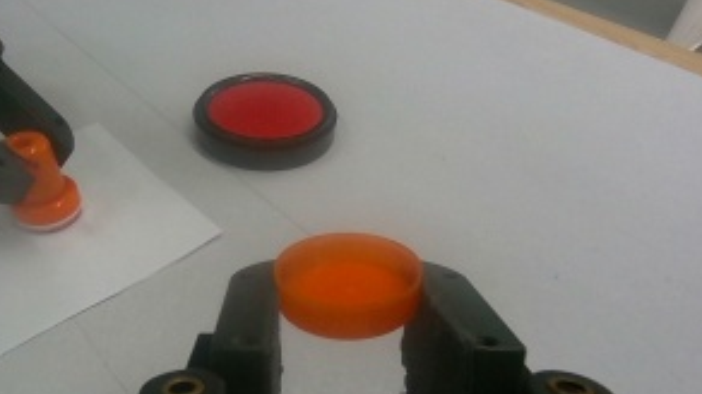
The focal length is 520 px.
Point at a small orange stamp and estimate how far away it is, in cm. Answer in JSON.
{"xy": [44, 178], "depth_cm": 19.1}
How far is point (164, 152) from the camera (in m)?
0.24
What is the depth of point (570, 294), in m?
0.20
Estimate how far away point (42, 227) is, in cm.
20.1
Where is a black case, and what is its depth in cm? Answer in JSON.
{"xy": [265, 118], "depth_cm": 24.6}
